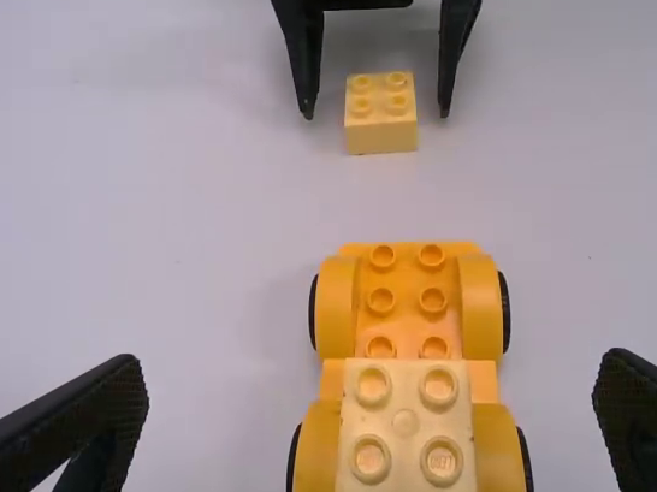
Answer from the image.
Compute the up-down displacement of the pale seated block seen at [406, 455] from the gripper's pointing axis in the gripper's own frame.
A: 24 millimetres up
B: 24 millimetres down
B
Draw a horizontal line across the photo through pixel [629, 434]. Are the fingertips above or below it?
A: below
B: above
B
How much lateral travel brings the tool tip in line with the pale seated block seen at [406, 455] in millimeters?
8 millimetres to the right
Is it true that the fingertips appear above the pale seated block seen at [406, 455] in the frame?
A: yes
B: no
A
